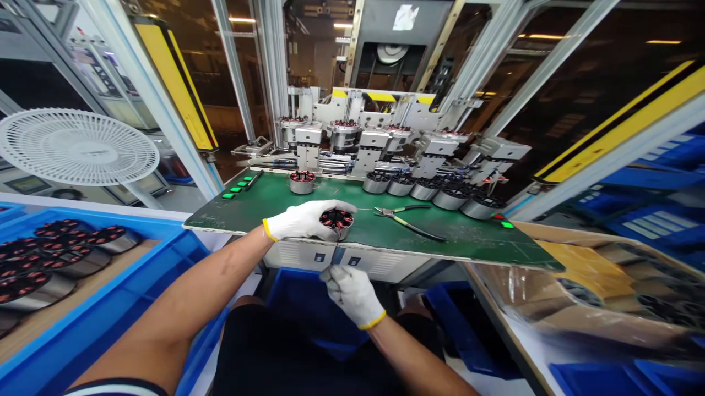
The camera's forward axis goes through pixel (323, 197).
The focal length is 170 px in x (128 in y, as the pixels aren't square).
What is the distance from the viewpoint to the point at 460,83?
809 mm

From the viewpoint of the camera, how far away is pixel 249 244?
0.848 feet

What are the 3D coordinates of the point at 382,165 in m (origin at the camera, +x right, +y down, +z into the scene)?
(0.170, -0.123, 0.494)

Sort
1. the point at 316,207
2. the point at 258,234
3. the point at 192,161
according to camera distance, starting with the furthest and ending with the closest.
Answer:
the point at 192,161 → the point at 316,207 → the point at 258,234

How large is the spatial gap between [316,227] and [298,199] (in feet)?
0.684

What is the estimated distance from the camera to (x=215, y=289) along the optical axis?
22.6 centimetres

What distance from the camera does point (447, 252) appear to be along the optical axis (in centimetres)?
31.8

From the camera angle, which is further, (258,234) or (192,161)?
(192,161)

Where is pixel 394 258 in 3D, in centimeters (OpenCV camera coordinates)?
(28.7, 32.5, 69.6)

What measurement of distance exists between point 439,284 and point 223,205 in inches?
34.33

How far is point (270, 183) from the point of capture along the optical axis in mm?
495

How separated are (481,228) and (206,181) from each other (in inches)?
28.27

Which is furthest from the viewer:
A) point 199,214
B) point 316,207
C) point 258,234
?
point 199,214

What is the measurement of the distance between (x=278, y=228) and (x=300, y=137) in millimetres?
293

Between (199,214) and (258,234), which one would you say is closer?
(258,234)

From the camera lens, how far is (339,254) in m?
0.765

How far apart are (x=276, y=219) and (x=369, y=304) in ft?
0.781

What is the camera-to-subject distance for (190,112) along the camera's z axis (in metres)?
0.347

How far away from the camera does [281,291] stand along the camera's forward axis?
886 millimetres

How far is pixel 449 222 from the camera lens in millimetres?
397

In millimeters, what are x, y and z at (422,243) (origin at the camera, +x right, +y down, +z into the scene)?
(190, 117, 331)

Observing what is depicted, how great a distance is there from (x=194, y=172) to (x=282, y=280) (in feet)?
2.693
